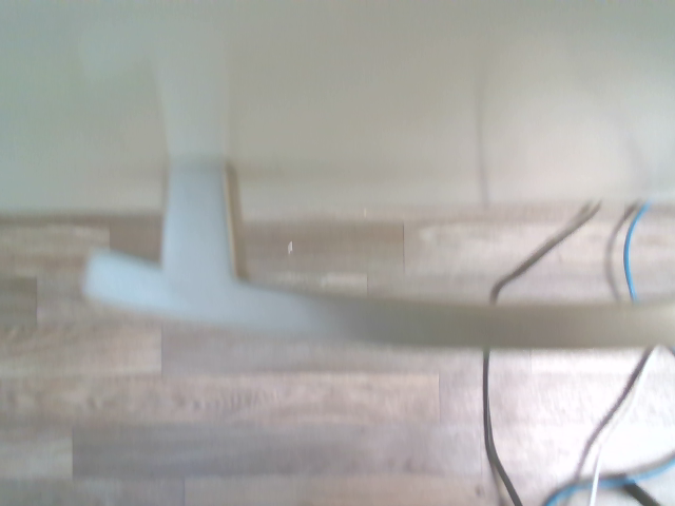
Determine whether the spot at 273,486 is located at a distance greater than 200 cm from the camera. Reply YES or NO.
NO
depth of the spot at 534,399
84.4 cm
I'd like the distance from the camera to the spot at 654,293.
84.5 cm
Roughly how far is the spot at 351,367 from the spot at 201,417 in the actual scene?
20.8 cm
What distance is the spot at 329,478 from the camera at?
84.1 cm
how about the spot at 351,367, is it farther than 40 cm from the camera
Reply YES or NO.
YES
